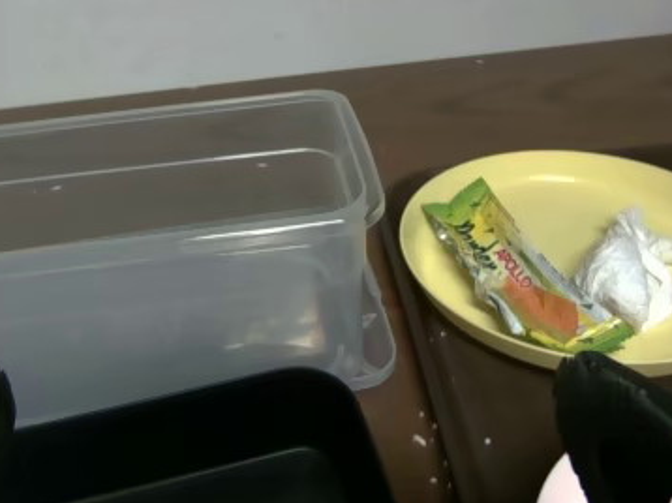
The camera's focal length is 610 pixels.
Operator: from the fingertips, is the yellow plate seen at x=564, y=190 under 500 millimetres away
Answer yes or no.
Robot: yes
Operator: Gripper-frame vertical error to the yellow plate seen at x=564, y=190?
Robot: down by 109 millimetres
